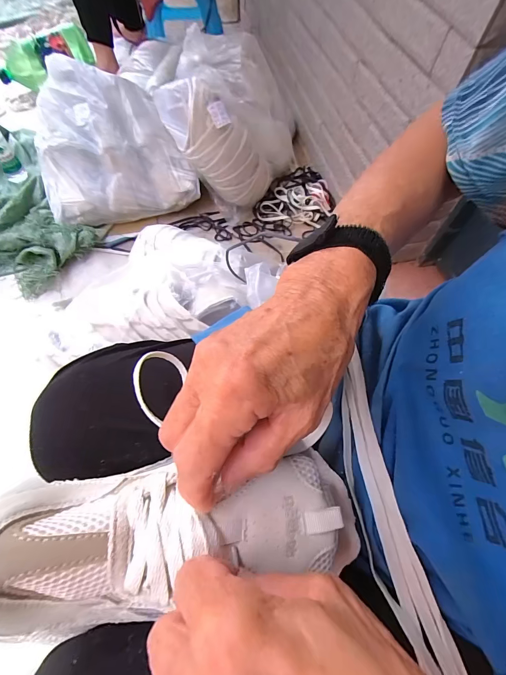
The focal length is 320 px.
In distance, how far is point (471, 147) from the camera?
21.4 cm

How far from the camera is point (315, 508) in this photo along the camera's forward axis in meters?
0.18

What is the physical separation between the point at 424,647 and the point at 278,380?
0.21 m

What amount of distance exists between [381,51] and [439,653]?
892 mm

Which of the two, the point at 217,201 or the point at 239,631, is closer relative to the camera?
the point at 239,631

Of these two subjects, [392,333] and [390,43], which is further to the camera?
[390,43]

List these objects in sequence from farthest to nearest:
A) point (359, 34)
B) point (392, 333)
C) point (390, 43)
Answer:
point (359, 34), point (390, 43), point (392, 333)

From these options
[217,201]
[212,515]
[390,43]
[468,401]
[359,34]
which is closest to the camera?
[212,515]

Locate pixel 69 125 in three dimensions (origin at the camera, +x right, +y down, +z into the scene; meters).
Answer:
(-0.489, -0.563, 0.861)

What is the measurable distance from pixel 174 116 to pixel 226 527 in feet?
3.26

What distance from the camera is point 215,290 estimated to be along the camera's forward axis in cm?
61.0

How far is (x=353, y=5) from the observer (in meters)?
0.69

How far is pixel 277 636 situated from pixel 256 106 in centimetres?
103.9

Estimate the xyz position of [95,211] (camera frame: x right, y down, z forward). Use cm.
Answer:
(-43.4, -34.7, 89.3)

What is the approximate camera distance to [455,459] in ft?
0.76

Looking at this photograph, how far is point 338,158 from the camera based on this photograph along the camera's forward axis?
89.8cm

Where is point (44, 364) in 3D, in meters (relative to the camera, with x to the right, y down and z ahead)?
(-0.408, 0.052, 0.633)

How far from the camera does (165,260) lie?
2.241ft

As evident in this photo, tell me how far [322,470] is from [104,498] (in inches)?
5.77

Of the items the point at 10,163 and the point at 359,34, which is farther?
the point at 10,163

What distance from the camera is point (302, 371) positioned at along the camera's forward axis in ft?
0.48

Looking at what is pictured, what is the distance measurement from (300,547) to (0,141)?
136.3cm

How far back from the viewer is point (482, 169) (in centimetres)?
22.1
